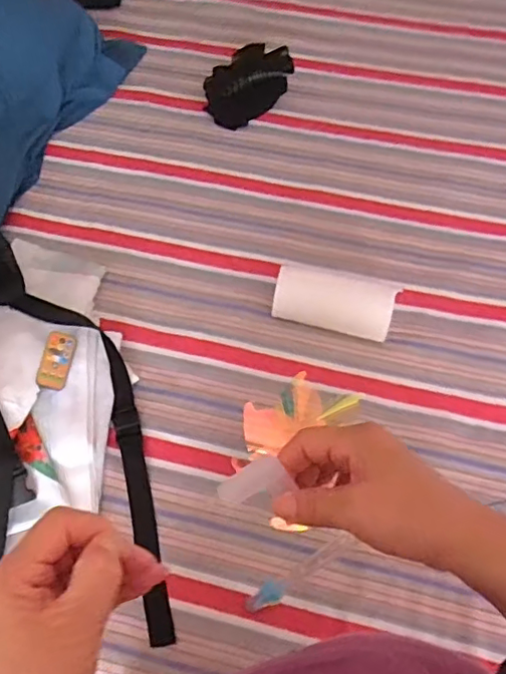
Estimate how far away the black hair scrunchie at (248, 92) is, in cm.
109.0
